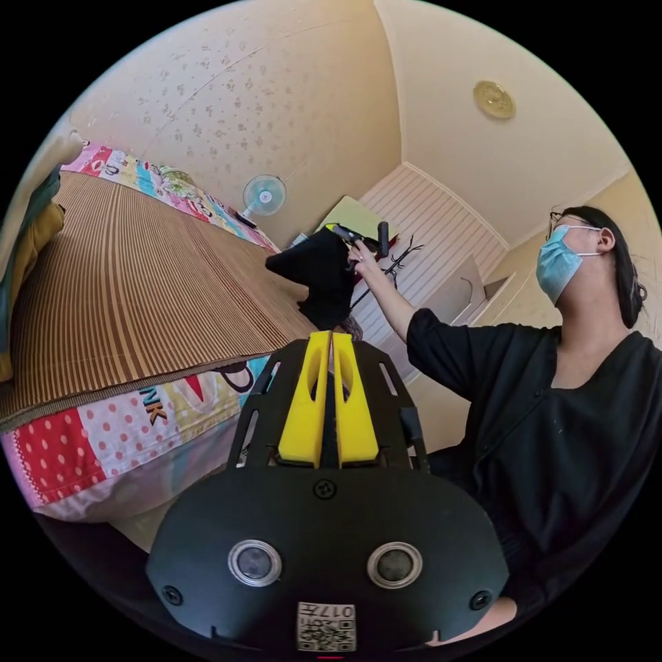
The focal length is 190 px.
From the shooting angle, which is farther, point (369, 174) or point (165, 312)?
point (369, 174)

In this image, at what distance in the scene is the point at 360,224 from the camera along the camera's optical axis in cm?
249.4

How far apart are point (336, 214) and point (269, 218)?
1.110 metres

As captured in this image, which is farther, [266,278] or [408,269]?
[408,269]

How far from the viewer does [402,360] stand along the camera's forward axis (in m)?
2.651

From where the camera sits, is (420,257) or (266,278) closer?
(266,278)

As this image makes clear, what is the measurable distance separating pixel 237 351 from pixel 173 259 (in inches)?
13.13

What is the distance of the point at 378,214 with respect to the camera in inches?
111.00

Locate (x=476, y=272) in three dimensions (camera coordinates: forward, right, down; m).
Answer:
(2.187, 2.000, -0.917)

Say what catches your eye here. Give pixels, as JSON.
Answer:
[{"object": "colourful patchwork sheet", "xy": [104, 441]}, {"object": "pants", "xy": [317, 276]}]

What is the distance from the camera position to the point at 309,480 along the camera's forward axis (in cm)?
4.8

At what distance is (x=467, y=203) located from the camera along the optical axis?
227.3 cm

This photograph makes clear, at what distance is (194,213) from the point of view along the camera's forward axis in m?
0.748

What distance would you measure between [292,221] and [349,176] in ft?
3.574

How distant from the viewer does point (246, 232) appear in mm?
1260

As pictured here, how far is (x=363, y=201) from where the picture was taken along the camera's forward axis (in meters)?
2.876

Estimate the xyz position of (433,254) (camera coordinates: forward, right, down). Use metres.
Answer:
(2.630, 1.556, -1.312)

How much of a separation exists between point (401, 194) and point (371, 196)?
20.80 inches
